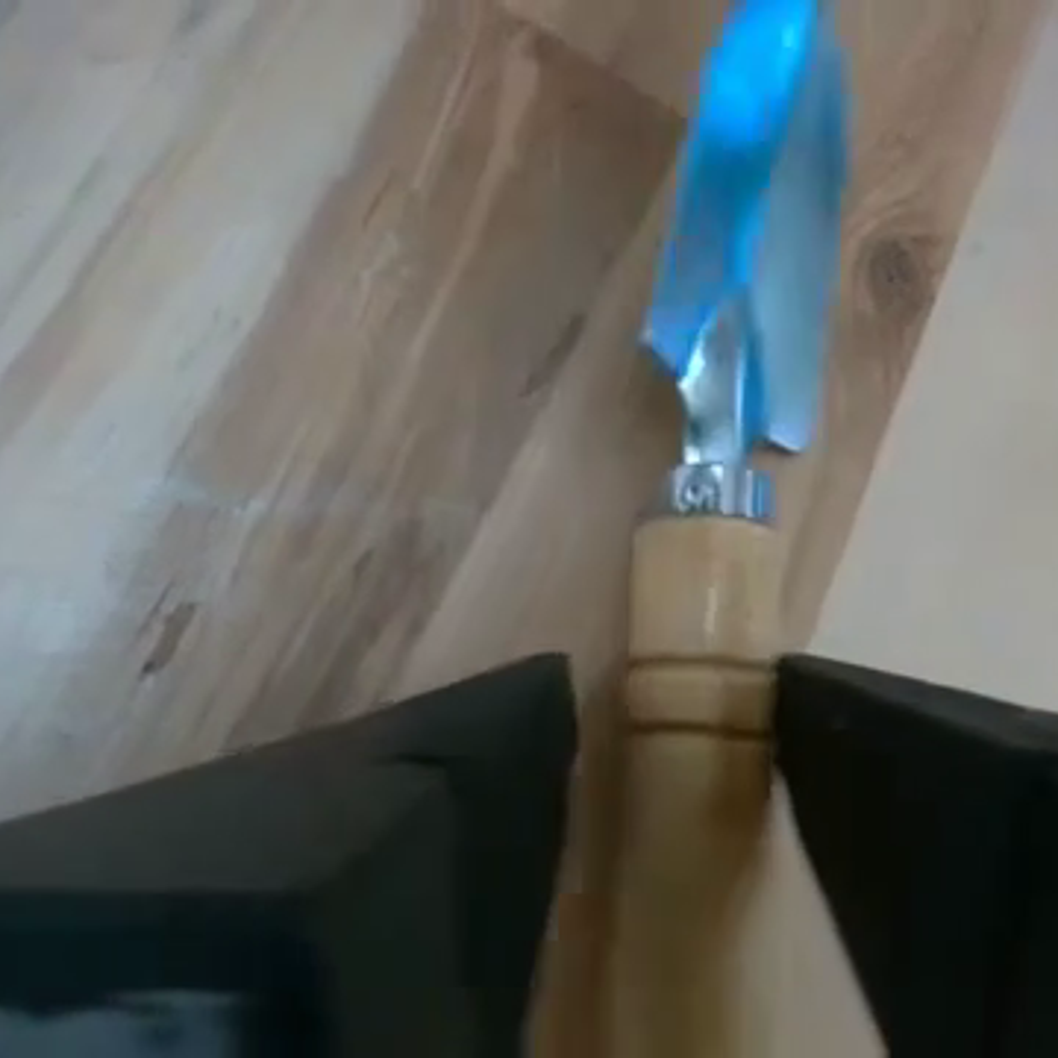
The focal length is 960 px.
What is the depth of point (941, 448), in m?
0.120
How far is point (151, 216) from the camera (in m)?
0.099
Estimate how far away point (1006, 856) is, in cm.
6.1
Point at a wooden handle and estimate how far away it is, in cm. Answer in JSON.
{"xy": [709, 562], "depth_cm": 9.4}
